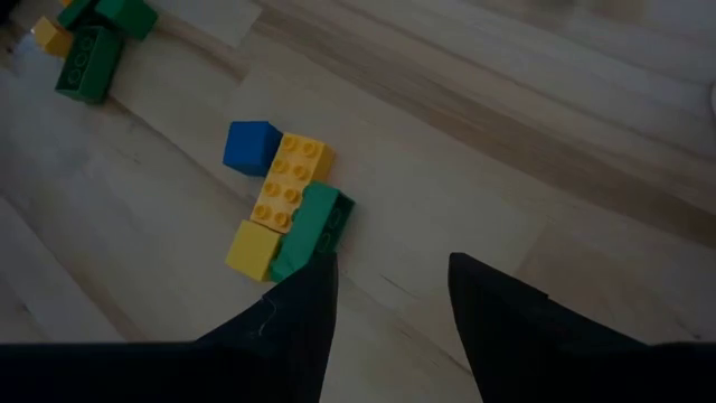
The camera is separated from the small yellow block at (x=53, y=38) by 12.7 in.
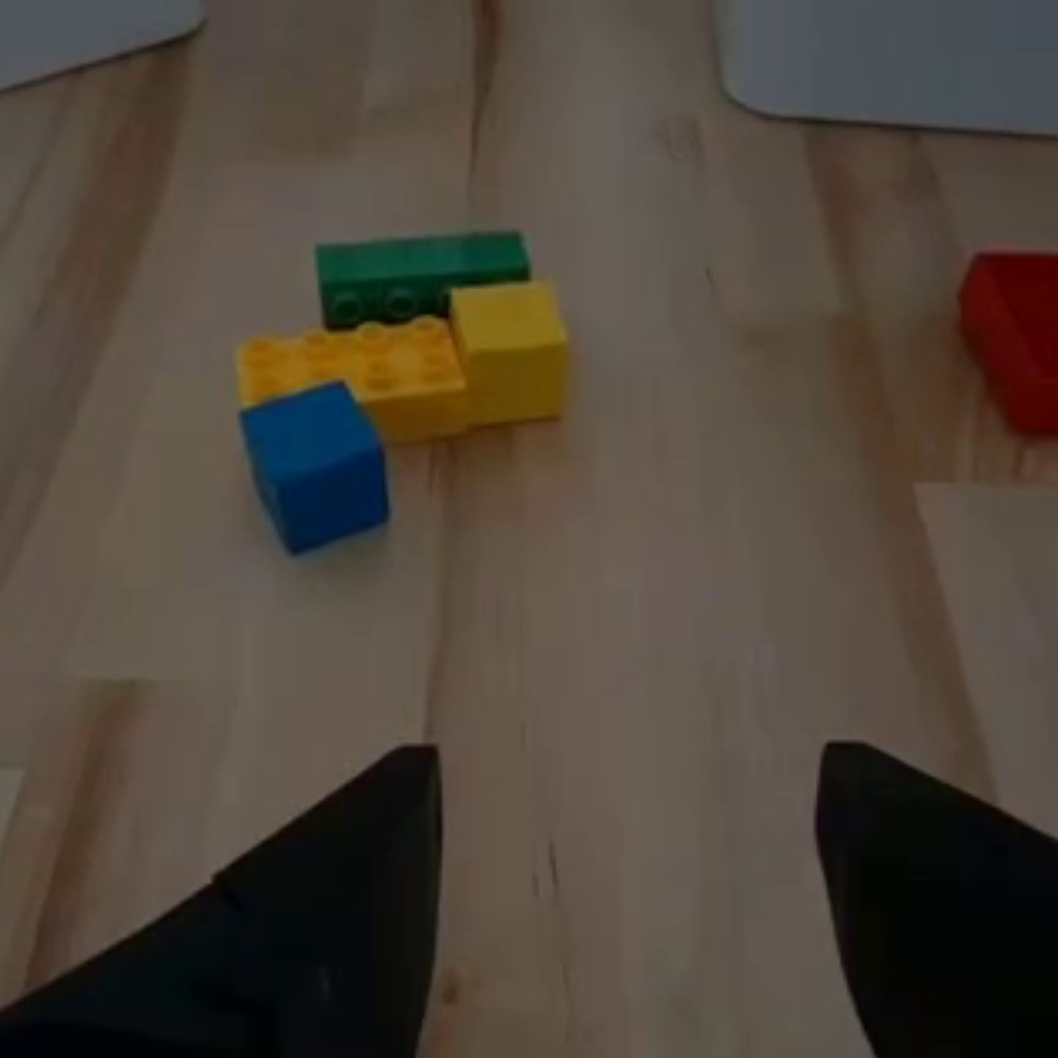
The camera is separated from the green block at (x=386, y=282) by 12.7 in.
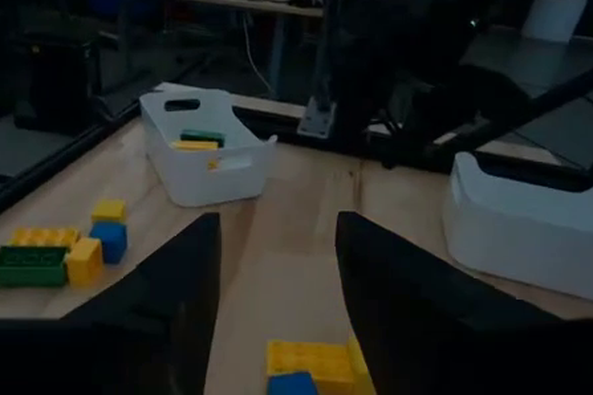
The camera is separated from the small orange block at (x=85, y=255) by 15.2 in.
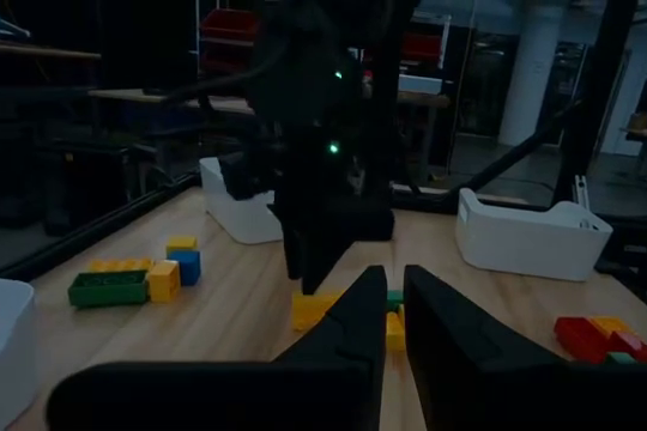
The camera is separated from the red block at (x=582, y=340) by 14.7 in.
